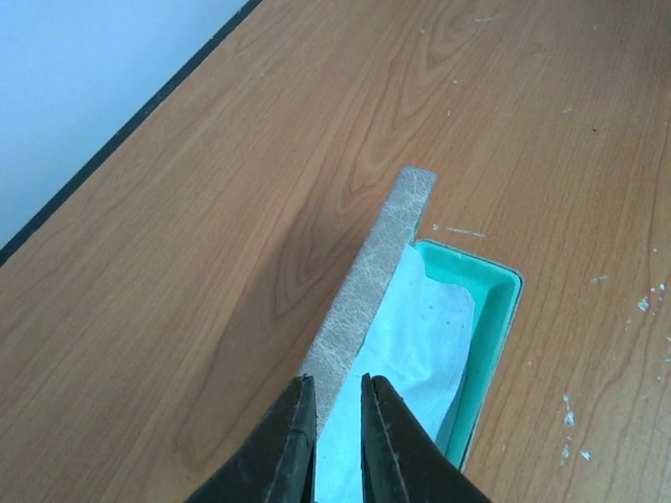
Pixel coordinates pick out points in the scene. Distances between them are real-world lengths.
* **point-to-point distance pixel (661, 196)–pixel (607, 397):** 14 centimetres
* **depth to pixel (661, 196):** 26 centimetres
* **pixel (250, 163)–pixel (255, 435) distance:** 27 centimetres
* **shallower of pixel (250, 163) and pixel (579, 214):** pixel (579, 214)
